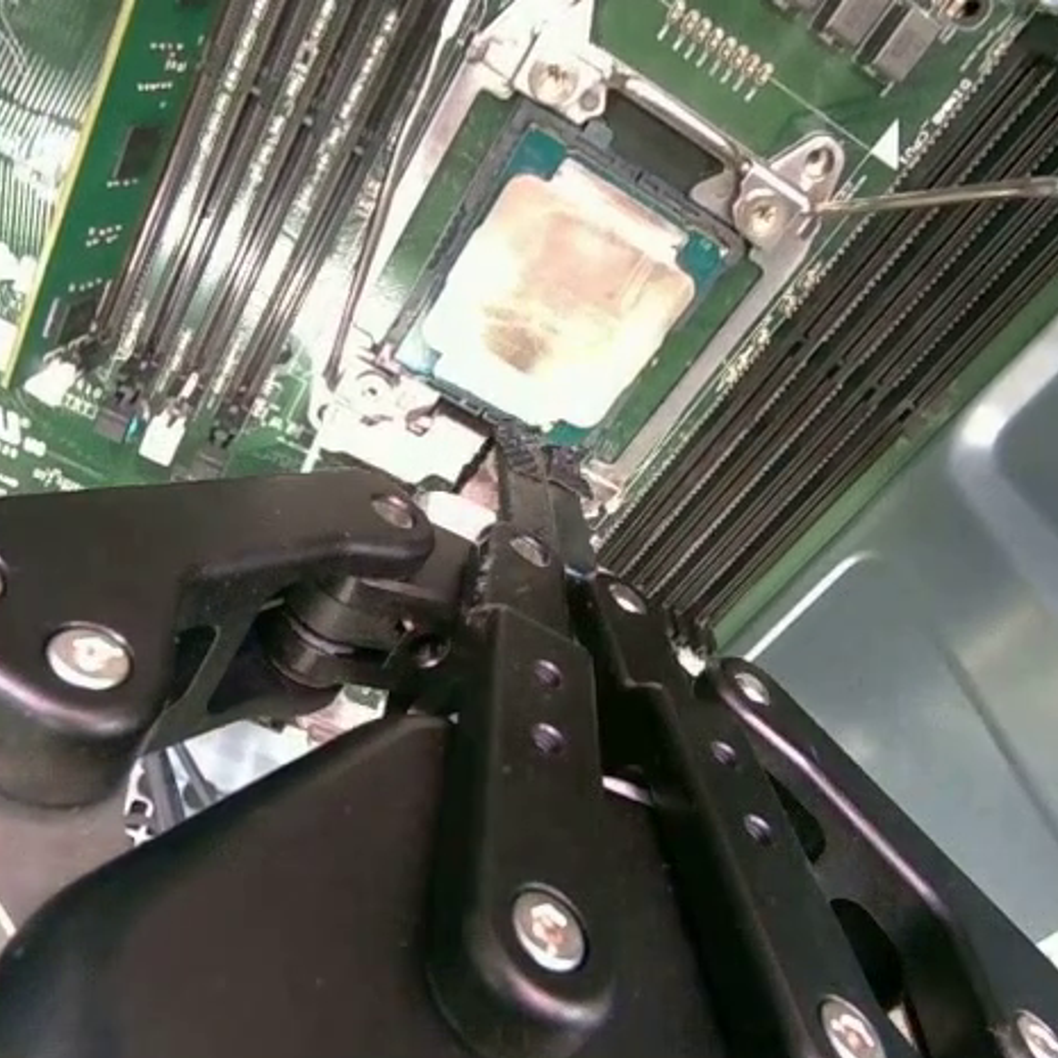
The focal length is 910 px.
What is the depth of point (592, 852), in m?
0.07
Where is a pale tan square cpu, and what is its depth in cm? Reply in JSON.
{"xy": [565, 299], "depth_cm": 17.5}
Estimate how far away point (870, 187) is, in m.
0.17
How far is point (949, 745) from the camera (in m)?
0.17
